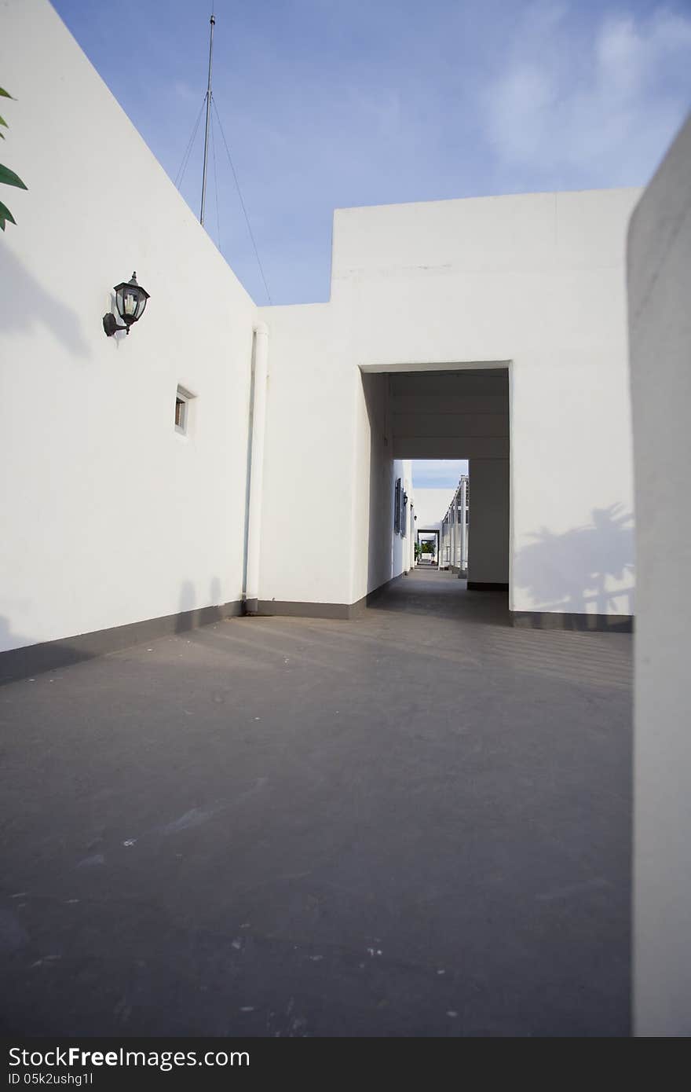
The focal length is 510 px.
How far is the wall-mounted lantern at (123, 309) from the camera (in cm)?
310.4
